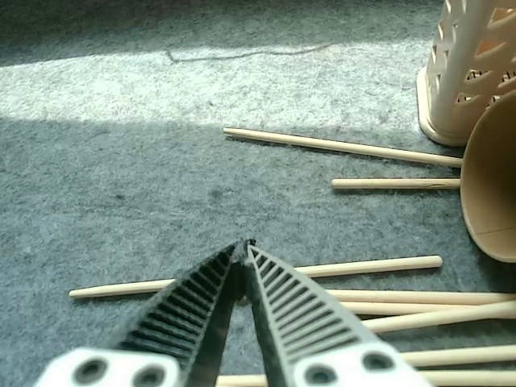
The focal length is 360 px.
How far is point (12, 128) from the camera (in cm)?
28.5
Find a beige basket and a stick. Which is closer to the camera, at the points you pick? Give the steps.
Beige basket: pixel (470, 70), depth ~ 17.9 cm
Stick: pixel (337, 183), depth ~ 20.8 cm
Depths: 17.9 < 20.8
Closer to the camera: beige basket
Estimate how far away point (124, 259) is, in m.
0.206
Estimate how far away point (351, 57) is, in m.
0.274
